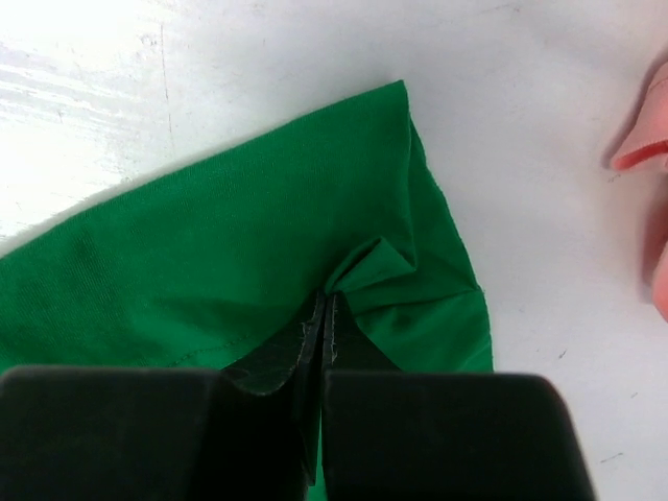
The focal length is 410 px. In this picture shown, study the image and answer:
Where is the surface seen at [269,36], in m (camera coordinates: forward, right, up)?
(0.115, -0.021, 0.060)

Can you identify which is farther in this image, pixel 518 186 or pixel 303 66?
pixel 518 186

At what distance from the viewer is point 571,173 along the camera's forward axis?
0.547 ft

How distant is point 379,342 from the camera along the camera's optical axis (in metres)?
0.184

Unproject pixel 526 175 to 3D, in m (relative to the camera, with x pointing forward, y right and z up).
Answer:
(0.161, 0.072, 0.029)

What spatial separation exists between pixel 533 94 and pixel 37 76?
15.3cm

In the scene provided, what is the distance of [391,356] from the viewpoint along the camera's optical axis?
0.189 metres

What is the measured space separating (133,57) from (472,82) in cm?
10.4

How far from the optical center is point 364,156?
143 mm

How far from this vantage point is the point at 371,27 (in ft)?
0.398

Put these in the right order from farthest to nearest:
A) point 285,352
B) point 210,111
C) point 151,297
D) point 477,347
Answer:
1. point 477,347
2. point 151,297
3. point 210,111
4. point 285,352

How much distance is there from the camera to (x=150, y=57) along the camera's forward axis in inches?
4.33

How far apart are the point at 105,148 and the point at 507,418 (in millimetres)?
125

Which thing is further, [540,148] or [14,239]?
[540,148]

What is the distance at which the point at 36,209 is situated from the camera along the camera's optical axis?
0.391 feet

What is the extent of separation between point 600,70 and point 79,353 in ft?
0.703

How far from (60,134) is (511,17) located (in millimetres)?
141

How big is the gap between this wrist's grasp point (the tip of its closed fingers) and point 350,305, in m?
0.026

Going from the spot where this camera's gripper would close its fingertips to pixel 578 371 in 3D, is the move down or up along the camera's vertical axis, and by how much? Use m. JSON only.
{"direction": "down", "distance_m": 0.051}

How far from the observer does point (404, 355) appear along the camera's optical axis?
0.191 meters

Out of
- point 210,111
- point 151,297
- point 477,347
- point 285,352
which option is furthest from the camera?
point 477,347

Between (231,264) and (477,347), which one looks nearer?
(231,264)

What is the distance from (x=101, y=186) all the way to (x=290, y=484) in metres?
0.100

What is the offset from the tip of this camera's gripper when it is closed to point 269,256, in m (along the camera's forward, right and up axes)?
(0.005, -0.022, 0.016)

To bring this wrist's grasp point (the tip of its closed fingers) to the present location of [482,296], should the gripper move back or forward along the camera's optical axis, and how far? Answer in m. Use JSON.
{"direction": "forward", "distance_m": 0.034}

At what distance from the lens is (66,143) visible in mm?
114

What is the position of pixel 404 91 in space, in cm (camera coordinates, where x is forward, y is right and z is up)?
(13.2, 2.0, 5.1)
